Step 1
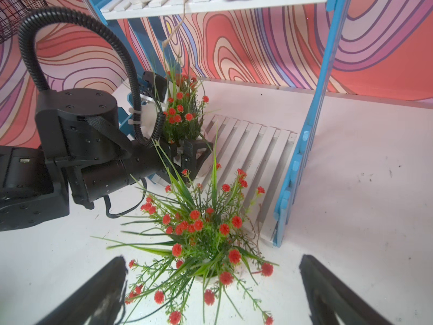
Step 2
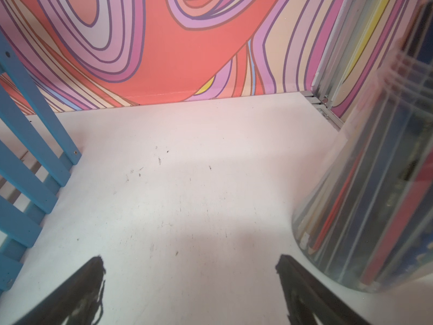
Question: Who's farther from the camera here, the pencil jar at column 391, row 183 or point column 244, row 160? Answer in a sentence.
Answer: Between the pencil jar at column 391, row 183 and point column 244, row 160, the one lying at greater depth is point column 244, row 160.

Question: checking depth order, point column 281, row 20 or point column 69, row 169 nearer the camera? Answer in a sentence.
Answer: Measured from the camera, the closer of point column 281, row 20 and point column 69, row 169 is point column 69, row 169.

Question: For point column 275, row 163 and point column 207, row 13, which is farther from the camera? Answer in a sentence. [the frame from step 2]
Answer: Seen from the camera, of point column 275, row 163 and point column 207, row 13 the further one is point column 207, row 13.

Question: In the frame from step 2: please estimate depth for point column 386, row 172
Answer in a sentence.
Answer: The depth at point column 386, row 172 is 0.119 m.

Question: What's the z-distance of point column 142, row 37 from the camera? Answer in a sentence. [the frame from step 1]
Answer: The distance from the camera to point column 142, row 37 is 0.315 m.

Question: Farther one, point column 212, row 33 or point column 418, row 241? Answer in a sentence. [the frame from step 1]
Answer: As for point column 212, row 33 and point column 418, row 241, the farther away is point column 212, row 33.

